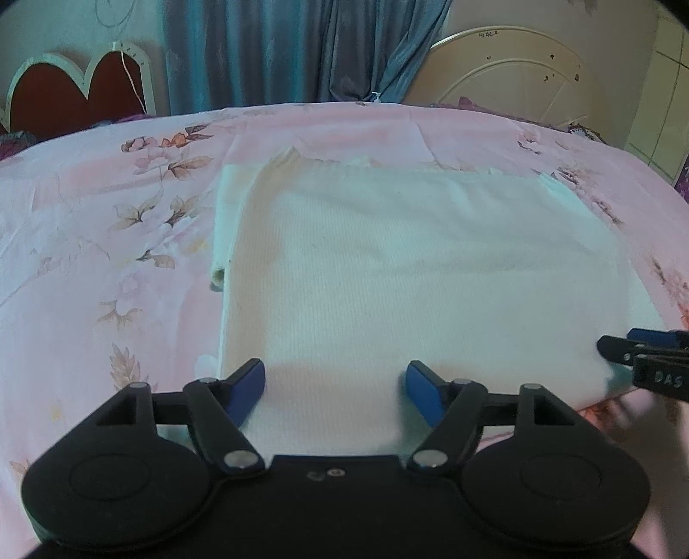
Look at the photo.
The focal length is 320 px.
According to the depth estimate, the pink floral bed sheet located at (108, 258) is 20.6 cm from the camera.
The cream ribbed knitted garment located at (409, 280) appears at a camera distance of 20.7 cm.
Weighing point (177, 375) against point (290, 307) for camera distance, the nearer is point (177, 375).
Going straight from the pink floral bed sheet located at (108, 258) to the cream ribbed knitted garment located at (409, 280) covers 23.0 cm.
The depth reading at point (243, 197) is 25.9 cm.
